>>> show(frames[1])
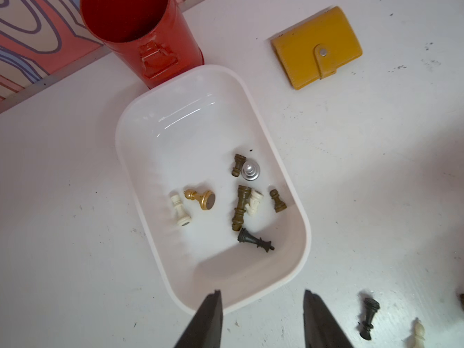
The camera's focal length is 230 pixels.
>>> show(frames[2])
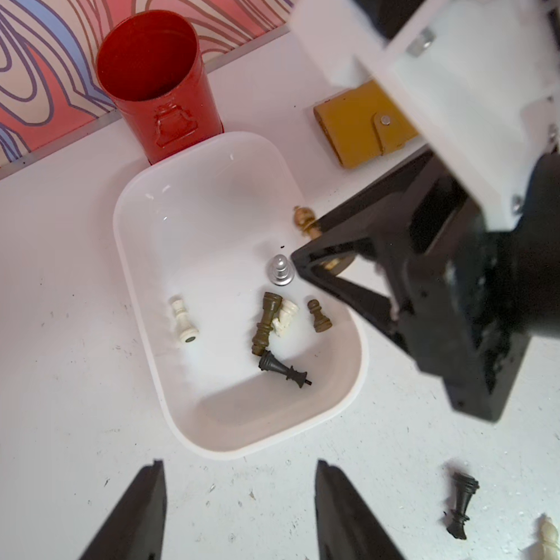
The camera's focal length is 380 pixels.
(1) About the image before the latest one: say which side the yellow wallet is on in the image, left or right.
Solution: right
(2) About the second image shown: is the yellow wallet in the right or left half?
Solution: right
